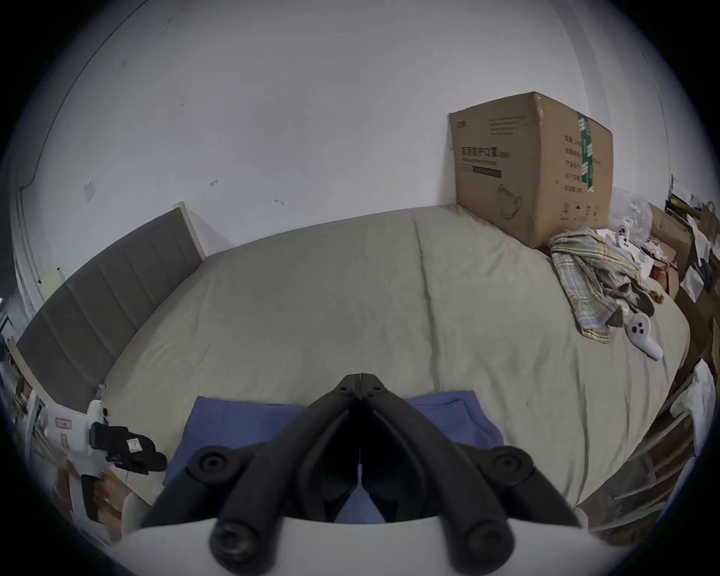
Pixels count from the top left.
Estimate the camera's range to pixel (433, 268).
about 516 millimetres

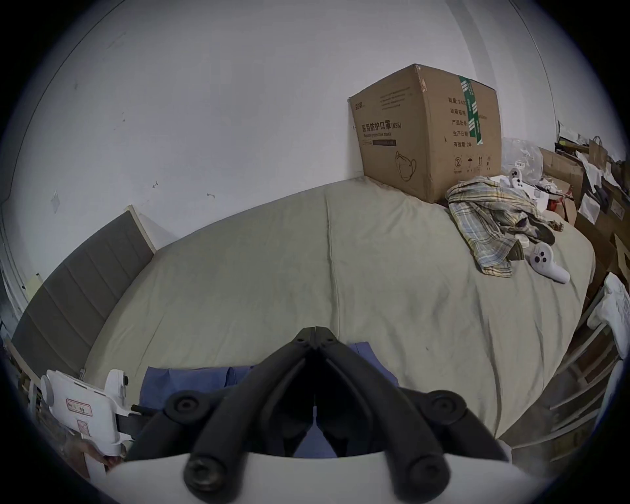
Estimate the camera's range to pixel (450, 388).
about 148 millimetres

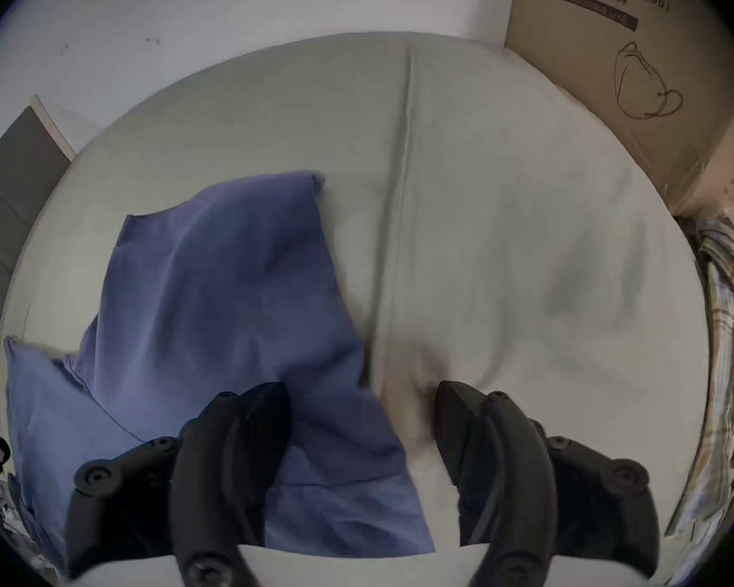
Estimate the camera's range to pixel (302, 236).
about 132 millimetres

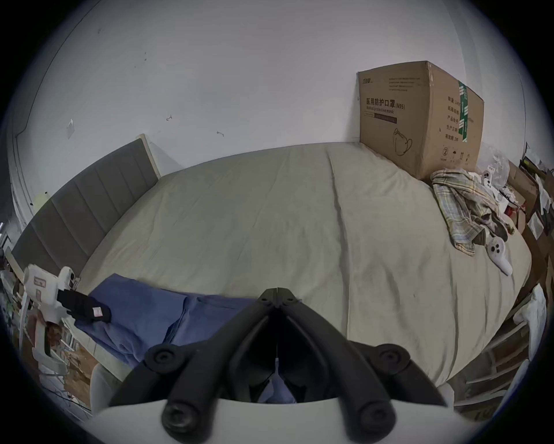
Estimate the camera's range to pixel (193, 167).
about 993 millimetres

